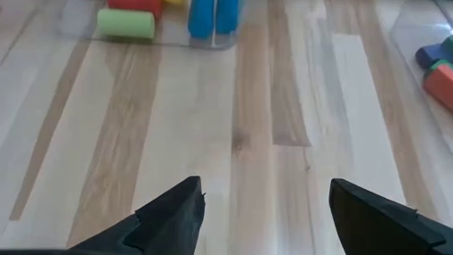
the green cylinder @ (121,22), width 1.1 in
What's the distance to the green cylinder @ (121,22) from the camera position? 13.1 in
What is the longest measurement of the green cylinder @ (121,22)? 2.6 in
